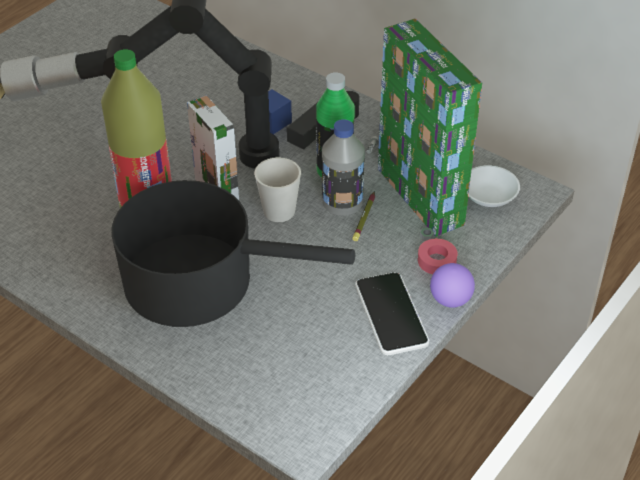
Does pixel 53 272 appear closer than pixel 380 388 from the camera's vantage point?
No

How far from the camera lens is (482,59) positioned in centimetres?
211.4

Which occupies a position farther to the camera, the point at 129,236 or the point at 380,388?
the point at 129,236

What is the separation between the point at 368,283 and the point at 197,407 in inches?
13.08

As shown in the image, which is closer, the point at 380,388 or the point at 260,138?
the point at 380,388

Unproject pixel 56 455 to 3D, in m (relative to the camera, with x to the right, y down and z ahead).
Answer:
(-0.592, 0.484, 2.507)

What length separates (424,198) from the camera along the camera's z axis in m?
1.770

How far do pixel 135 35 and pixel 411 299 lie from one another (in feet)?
1.944

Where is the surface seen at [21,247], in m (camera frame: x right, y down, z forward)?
(-0.473, 0.012, 1.768)

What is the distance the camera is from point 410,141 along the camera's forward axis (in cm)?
174.6

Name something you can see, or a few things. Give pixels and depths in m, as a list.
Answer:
- bottle [134, 129]: 1.645 m

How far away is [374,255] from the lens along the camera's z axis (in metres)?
1.754

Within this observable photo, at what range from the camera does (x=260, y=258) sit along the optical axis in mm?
1750

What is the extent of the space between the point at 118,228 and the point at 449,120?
0.514 m

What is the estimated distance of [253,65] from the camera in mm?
1766

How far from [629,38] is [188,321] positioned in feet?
2.902

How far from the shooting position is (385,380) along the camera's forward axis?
1579 millimetres

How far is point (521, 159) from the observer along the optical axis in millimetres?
2201
